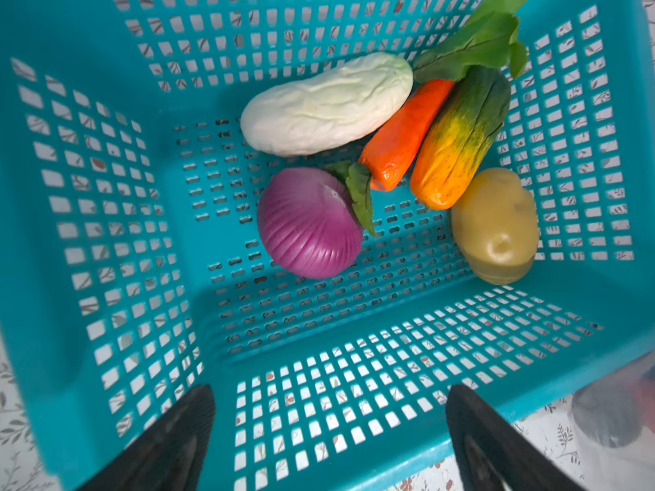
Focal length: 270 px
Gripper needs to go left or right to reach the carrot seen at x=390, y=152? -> Right.
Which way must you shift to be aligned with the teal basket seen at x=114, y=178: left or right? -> Left.
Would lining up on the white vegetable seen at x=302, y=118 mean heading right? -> No.
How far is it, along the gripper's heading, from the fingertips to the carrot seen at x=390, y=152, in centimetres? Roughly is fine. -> Approximately 15 cm.
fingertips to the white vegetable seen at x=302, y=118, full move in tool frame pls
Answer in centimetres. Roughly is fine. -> Left: 2 cm, then up: 8 cm, then forward: 14 cm.
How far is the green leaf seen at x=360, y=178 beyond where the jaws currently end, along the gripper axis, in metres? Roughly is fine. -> Approximately 0.14 m.
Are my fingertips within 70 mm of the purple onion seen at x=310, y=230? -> No.
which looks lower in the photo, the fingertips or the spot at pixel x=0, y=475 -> The spot at pixel x=0, y=475.
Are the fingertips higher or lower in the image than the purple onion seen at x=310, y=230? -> Lower.
